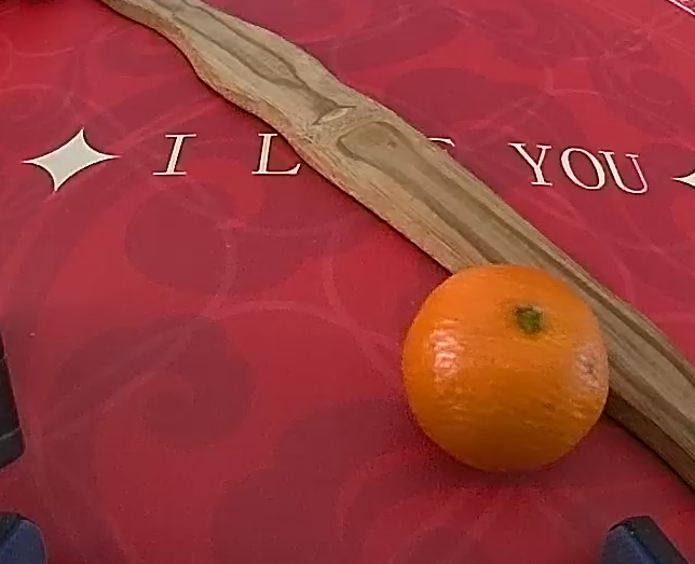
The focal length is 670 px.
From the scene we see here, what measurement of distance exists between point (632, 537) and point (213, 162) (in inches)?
5.35

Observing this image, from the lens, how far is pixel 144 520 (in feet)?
0.363

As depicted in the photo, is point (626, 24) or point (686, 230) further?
point (626, 24)

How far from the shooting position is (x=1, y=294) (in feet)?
0.471

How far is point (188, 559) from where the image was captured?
107mm

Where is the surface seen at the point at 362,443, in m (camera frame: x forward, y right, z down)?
(0.123, 0.003, 0.030)

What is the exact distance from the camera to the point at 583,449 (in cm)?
12.3

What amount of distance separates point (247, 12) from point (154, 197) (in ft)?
0.342

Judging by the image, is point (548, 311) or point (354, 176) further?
point (354, 176)

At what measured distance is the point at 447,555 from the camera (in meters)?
0.109

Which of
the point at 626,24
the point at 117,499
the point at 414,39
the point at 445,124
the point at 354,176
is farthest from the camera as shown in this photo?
the point at 626,24

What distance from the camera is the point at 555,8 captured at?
24.9 centimetres

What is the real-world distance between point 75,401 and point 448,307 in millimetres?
76

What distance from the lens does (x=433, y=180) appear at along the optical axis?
15.9cm

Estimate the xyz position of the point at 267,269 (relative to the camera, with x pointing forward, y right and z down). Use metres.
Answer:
(0.151, -0.018, -0.003)

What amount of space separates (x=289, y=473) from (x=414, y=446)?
0.079 feet

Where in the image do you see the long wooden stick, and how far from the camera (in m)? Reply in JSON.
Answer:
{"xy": [421, 194], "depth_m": 0.156}

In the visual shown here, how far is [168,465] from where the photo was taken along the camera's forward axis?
118mm
